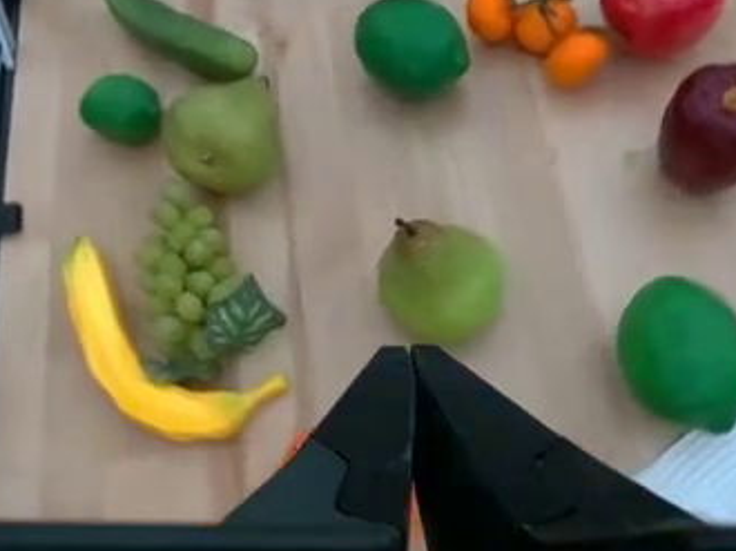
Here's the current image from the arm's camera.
Where would you grab the glossy dark red apple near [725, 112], its right or left side, to pull it in toward the middle of the image?
Left.
Measured horizontally, which side edge of the photo is a longer distance from the glossy dark red apple: left or right?
Left.
